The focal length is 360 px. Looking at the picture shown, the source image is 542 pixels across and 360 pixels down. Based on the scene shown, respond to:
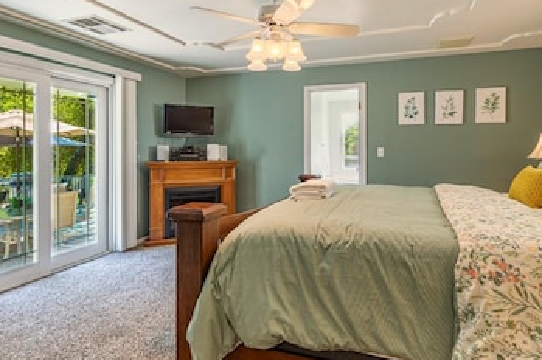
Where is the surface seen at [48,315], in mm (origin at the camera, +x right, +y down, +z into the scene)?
(-1601, 968, 2700)

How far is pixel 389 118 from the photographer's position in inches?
177

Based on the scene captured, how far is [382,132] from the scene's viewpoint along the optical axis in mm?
4556

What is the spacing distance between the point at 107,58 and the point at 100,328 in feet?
9.58

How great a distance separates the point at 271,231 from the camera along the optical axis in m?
1.55

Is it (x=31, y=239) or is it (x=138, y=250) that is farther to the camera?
(x=138, y=250)

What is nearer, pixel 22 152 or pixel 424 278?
pixel 424 278

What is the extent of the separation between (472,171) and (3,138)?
16.0 feet

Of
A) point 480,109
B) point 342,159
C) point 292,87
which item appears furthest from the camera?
point 342,159

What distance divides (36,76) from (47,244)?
159 cm

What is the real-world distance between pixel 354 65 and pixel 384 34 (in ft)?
3.51

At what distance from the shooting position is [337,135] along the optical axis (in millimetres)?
7019

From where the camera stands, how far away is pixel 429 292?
4.30 feet

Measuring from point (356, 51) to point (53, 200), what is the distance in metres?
3.65

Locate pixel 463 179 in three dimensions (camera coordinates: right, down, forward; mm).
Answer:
(2329, -30, 4277)

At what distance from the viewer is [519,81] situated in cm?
397

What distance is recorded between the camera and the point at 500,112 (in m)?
4.05

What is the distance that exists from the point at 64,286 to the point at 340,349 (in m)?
2.79

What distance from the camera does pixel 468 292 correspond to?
1.23 m

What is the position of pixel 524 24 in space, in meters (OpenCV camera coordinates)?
(2.35, -1.46, 3.19)

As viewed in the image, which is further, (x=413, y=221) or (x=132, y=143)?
(x=132, y=143)

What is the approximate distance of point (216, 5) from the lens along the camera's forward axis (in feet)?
9.20

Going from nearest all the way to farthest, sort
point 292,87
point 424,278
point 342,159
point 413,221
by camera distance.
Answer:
point 424,278, point 413,221, point 292,87, point 342,159
